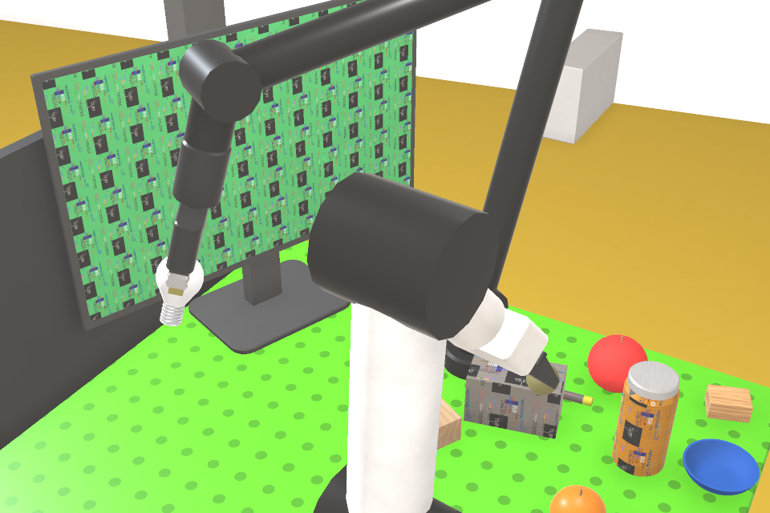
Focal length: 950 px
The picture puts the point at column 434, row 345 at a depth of 0.8 metres.
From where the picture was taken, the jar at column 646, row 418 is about 1.2 metres away.
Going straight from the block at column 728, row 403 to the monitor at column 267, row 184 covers 0.7 metres.
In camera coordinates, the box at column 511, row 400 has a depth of 1.3 metres.
